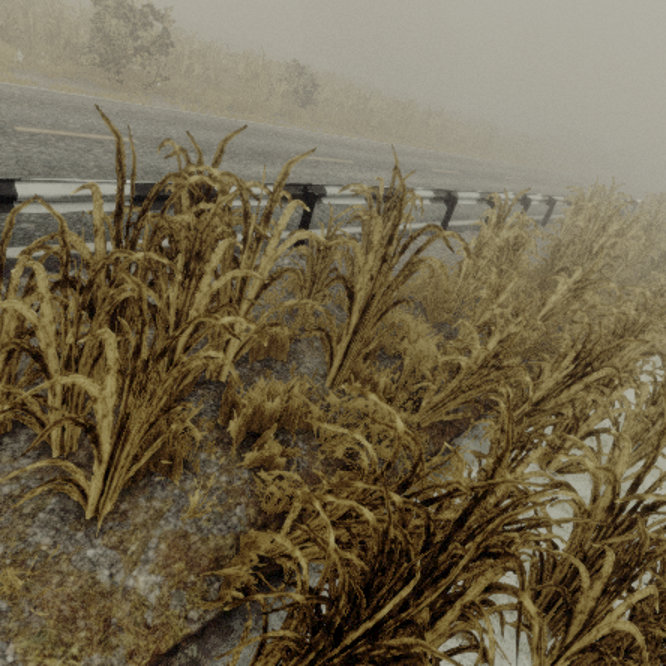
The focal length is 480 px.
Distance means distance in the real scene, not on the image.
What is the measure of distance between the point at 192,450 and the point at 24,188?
2.72 meters

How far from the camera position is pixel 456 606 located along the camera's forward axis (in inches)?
82.8

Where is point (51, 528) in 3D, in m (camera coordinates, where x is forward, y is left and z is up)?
(2.90, 1.51, -1.03)

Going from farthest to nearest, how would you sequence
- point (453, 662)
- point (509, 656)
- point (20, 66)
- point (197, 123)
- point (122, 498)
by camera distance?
point (20, 66), point (197, 123), point (509, 656), point (122, 498), point (453, 662)

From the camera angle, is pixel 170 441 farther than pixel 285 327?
No

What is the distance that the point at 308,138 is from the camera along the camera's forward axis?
45.4ft

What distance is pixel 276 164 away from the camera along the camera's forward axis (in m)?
9.94

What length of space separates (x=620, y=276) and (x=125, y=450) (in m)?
10.8

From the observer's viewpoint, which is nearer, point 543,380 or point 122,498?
point 122,498

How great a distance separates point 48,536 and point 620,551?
3.24 m

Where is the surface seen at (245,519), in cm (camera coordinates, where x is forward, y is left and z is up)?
(331, 54, -117)

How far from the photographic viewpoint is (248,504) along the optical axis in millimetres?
3386

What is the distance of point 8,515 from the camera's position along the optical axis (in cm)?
290

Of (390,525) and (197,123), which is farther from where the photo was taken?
(197,123)

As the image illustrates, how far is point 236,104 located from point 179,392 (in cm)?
1403

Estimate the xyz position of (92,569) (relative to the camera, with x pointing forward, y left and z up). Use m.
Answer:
(2.81, 1.24, -1.20)

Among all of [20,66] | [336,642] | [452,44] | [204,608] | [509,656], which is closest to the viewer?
[336,642]

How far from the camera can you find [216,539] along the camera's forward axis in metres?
3.16

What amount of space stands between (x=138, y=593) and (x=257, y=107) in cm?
1665

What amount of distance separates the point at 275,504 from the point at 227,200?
2.05 meters

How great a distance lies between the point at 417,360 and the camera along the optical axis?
471 cm

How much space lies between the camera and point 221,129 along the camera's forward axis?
11.4 metres

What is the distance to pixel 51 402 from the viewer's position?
9.77 ft
